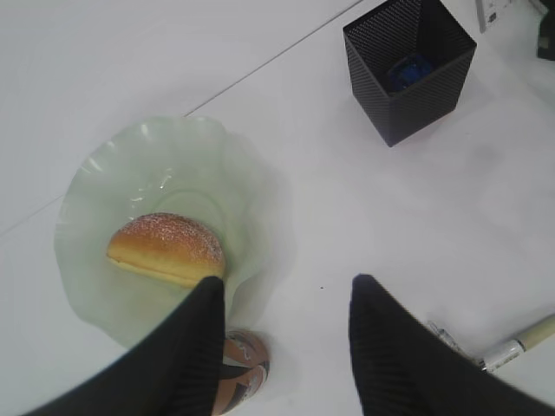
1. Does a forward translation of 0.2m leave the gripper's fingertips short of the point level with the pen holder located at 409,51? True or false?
True.
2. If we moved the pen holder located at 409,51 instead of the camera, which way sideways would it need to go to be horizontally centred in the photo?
Left.
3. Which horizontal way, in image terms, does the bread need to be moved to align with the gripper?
Right.
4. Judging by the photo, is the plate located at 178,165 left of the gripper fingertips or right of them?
Left.
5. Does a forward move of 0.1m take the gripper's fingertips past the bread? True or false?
False.
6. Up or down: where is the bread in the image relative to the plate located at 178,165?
Down.
